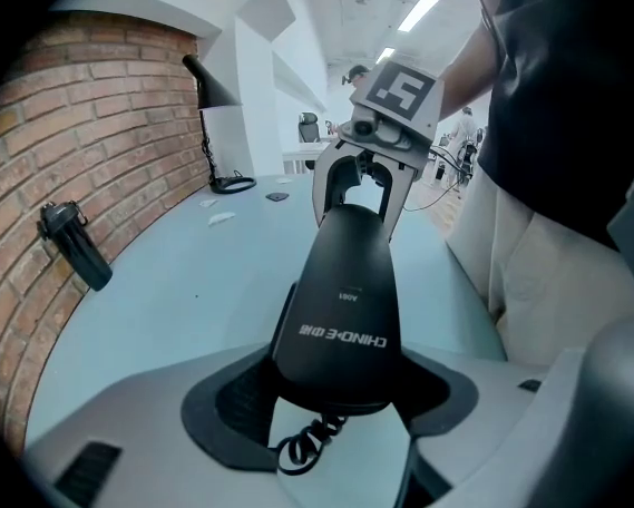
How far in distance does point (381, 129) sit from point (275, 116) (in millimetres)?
1001

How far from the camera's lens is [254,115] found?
631mm

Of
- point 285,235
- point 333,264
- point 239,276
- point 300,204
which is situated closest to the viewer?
point 333,264

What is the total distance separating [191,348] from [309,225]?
0.926 feet

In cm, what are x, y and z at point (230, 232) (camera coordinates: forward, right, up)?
(34.2, -18.7, 4.7)

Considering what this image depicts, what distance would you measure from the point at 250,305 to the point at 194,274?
0.439 ft

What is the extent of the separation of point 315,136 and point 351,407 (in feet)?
9.60

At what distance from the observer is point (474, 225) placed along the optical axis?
0.20 m

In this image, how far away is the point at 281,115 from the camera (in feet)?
4.80

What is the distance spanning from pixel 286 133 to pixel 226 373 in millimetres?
2170

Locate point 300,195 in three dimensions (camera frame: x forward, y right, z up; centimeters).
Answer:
(47.3, -4.9, 16.9)

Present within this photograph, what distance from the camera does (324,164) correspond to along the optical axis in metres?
0.19

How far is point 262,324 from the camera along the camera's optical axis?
0.600ft

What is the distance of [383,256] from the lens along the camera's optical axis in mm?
120

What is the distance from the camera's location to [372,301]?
99 millimetres

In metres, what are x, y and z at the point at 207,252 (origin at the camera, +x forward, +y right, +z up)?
(0.293, -0.208, 0.004)

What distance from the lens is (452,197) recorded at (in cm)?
248.8

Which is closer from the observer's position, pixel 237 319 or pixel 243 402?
pixel 243 402

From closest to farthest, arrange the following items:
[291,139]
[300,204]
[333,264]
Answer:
[333,264]
[300,204]
[291,139]

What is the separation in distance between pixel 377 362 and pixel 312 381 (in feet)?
0.12

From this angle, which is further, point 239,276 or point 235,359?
point 239,276

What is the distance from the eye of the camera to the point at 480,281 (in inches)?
7.23
